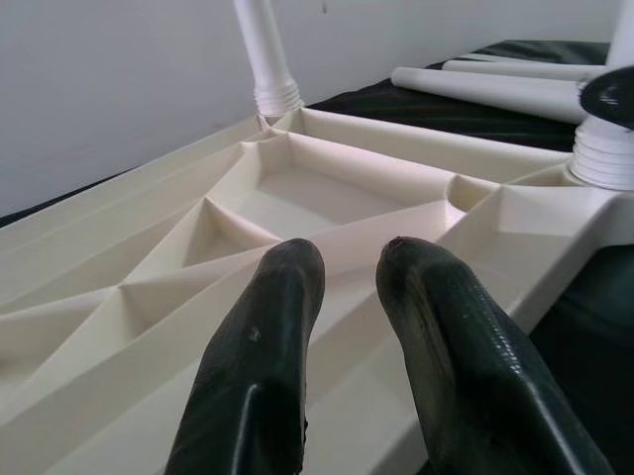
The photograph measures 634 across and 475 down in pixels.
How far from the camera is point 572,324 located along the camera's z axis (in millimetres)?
194

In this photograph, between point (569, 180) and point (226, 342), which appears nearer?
point (226, 342)

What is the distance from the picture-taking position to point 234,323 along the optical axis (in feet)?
0.219

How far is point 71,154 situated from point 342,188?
0.937 feet

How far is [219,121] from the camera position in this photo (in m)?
0.446

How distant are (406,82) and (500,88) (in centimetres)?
15.0

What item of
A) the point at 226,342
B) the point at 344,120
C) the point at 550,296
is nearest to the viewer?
the point at 226,342

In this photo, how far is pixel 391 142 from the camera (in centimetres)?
33.1

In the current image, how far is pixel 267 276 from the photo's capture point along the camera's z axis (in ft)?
0.247

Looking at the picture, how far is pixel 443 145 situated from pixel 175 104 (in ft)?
0.949

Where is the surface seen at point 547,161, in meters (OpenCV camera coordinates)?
(0.143, -0.050, 0.246)

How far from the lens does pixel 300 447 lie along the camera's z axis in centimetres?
6.3

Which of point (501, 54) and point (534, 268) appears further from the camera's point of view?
point (501, 54)

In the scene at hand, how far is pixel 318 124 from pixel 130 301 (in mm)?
257

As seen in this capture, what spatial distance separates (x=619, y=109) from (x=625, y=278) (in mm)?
87

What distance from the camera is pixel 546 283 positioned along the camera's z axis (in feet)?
0.655

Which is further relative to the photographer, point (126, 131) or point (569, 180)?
point (126, 131)

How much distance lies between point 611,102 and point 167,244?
0.266 m

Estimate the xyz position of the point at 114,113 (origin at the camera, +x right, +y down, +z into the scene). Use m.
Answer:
(-0.212, -0.134, 0.407)

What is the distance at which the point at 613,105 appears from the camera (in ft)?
0.631

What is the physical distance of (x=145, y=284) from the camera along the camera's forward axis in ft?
0.761

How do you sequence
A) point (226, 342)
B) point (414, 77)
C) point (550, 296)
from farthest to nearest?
point (414, 77) → point (550, 296) → point (226, 342)

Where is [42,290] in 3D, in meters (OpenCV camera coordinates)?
(-0.183, 0.032, 0.262)
